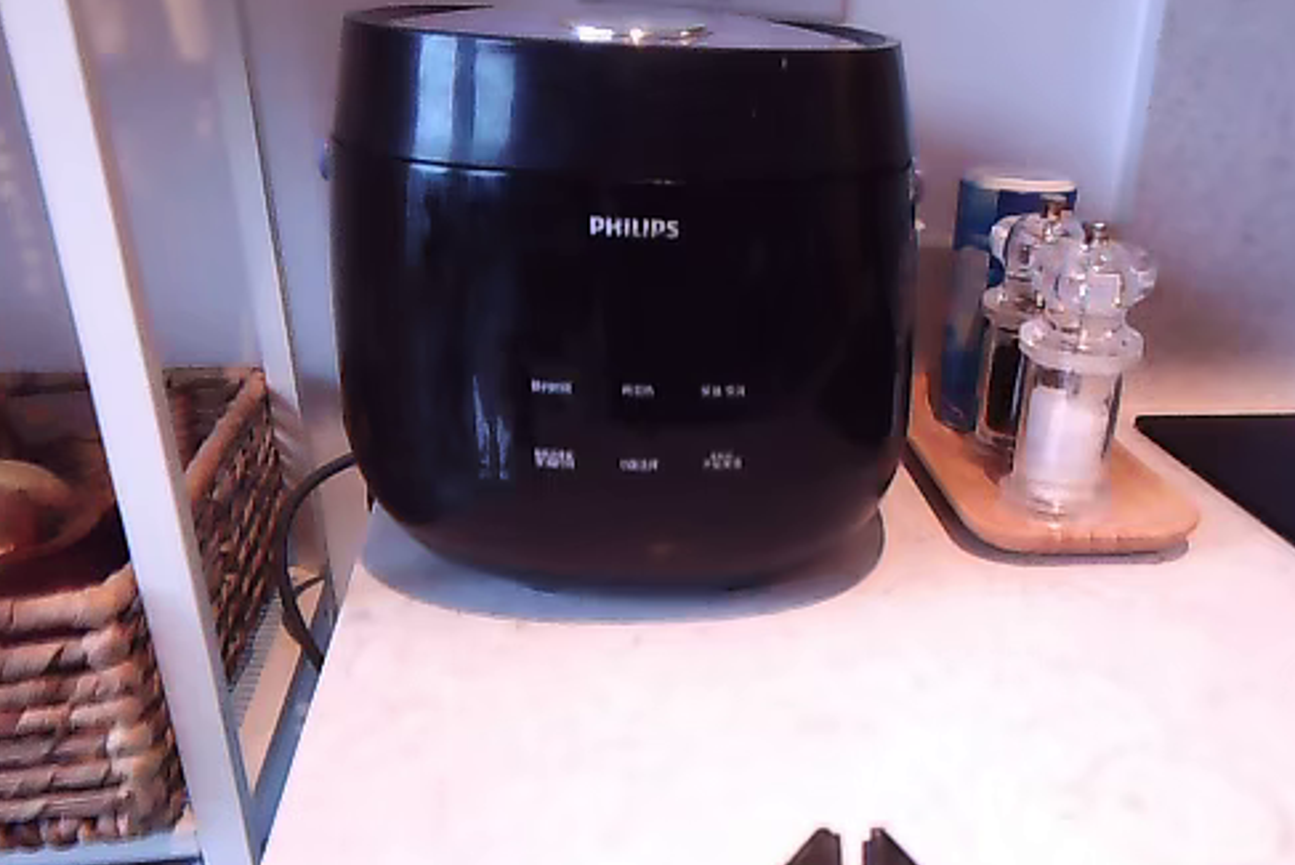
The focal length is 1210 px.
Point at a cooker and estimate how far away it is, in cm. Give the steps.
Location: (620, 288)
Endpoints: (333, 295), (913, 295)
Size in the image = 913 - 333 = 580 px
Real size ≈ 21.7 cm
Depth = focal length · real size / size in the image = 1210 · 21.7 / 580 = 45.3 cm
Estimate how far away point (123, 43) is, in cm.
60.7
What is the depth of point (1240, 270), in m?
0.73
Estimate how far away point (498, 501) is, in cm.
45.8
